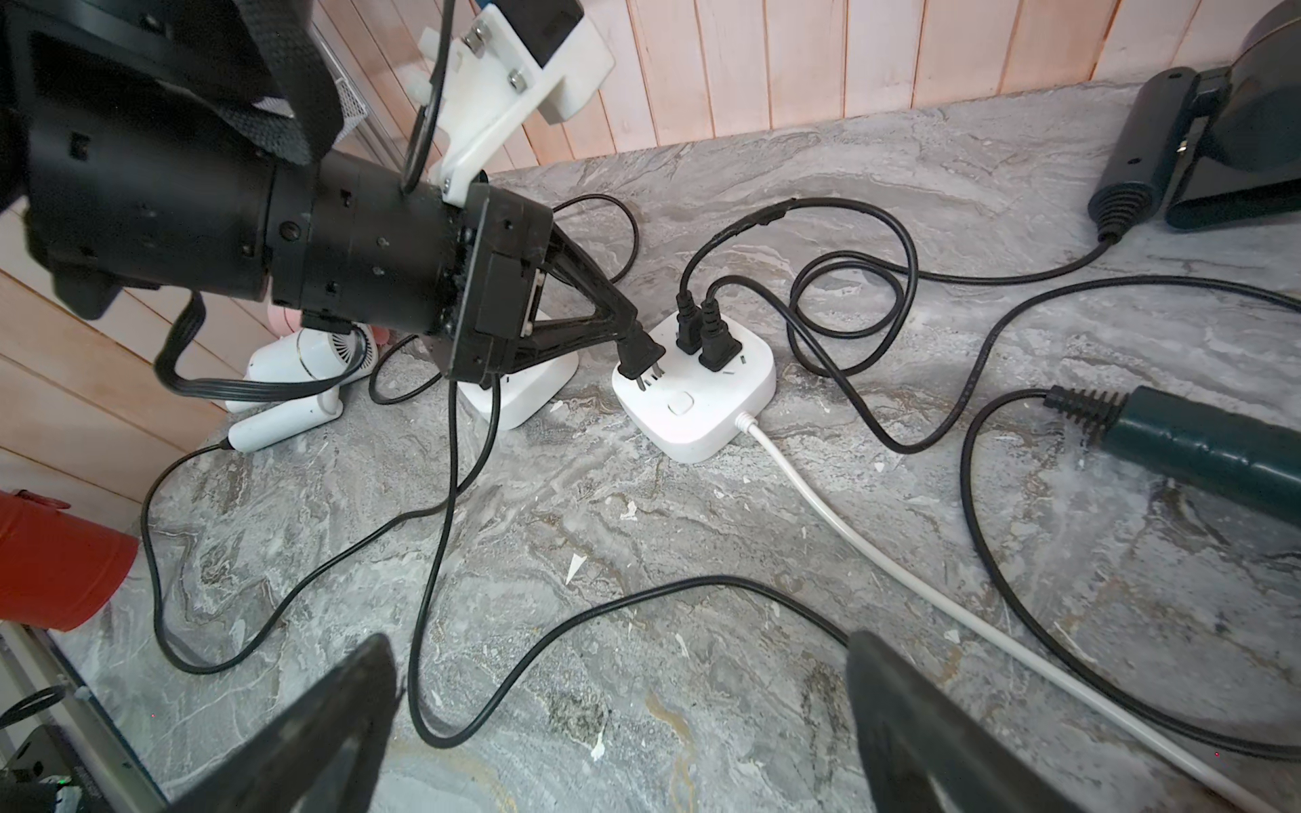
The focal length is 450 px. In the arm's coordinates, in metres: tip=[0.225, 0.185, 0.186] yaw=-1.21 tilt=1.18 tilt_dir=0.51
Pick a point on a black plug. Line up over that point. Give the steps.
Black plug: at (720, 345)
Spot straight below the gripper: (753, 742)
Gap right in the image ≈ 0.020 m, ignoring height (the point only appears left of the landing spot because of the viewpoint)
Gap up in the image ≈ 0.201 m
Image right, in the arm's axes = (cos(yaw), sin(yaw)) = (cos(-1.21), sin(-1.21)) = (0.353, -0.936)
Image up, in the arm's axes = (-sin(yaw), cos(yaw)) = (0.936, 0.353)
Move = gap right * image right + gap up * image up = 0.020 * (0.353, -0.936) + 0.201 * (0.936, 0.353) = (0.195, 0.052) m
Target = tip + move = (0.225, 0.185) + (0.195, 0.052) = (0.420, 0.237) m
Length of the move = sqrt(0.195^2 + 0.052^2) = 0.202 m
Lined up already (within 0.02 m)? 0.202 >= 0.02, so no
